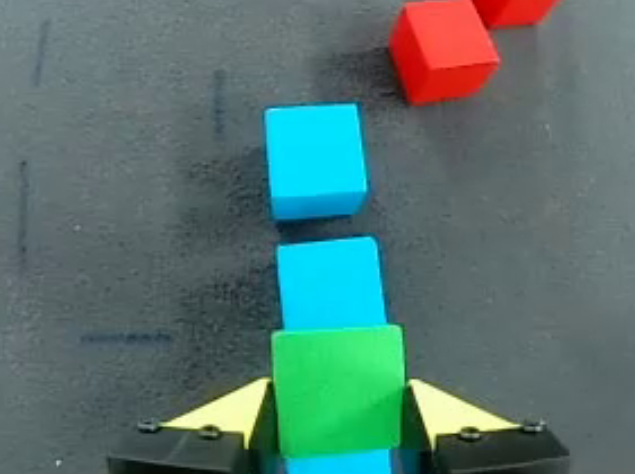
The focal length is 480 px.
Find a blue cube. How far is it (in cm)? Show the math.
Position in the image: (312, 141)
Endpoints: (270, 165), (362, 158)
Span in the image = √((362 - 270)² + (165 - 158)²) = 92 px
Actual span ≈ 2.9 cm
Distance = focal length × actual span / span in the image = 480 × 2.9 / 92 = 15.1 cm
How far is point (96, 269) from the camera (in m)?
0.16
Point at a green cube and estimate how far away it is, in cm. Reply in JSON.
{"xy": [340, 378], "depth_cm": 10.3}
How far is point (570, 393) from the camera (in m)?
0.17
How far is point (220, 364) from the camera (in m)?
0.16
